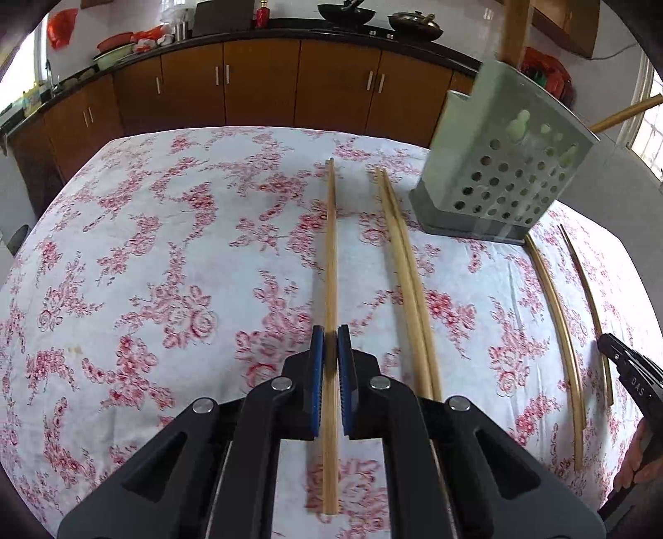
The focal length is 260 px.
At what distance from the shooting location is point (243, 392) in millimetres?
108

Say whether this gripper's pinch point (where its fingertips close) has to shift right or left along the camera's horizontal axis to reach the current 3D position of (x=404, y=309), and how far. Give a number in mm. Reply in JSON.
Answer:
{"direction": "right", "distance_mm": 44}

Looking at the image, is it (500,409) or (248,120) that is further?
(248,120)

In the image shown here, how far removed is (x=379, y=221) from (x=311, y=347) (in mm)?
123

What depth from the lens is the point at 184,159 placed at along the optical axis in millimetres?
217

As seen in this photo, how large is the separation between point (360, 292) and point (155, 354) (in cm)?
12.5

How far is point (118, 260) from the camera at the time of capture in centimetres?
13.8

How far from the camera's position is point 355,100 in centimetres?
107.9

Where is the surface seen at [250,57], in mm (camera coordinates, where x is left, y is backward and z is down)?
(383, -862, -1012)

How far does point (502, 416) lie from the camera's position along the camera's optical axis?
0.110 m

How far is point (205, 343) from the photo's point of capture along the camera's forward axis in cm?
11.9

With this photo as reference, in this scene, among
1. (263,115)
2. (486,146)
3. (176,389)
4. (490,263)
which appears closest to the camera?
(176,389)

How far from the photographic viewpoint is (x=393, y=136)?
1.242 metres

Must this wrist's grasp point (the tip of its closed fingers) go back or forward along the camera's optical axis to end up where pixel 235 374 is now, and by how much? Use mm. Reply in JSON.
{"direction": "back", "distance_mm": 18}

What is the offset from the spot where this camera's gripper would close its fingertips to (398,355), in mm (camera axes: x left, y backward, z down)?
(-37, 0, 12)

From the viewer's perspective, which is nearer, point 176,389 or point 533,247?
point 176,389

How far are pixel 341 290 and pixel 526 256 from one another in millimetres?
197

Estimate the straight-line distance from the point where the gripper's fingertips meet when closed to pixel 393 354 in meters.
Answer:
0.036

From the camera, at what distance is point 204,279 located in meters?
0.142

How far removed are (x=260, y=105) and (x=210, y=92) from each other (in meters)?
0.289

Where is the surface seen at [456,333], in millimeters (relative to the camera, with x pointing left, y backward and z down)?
(-78, -142, 40)

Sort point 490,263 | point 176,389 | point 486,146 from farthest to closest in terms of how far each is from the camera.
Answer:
point 490,263 > point 486,146 > point 176,389

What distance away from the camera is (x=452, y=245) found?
191mm

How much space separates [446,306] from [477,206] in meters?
0.086

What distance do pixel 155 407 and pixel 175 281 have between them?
0.077 m

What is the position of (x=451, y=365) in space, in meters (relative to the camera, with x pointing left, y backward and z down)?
(-0.070, -0.129, 0.055)

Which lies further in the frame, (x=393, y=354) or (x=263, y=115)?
(x=263, y=115)
